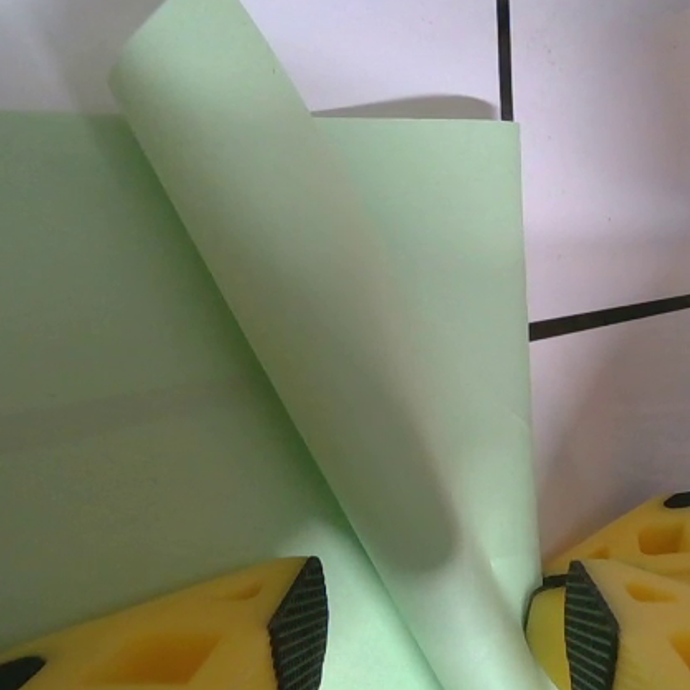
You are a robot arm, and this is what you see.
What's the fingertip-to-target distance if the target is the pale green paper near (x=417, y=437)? Approximately 1.0in.
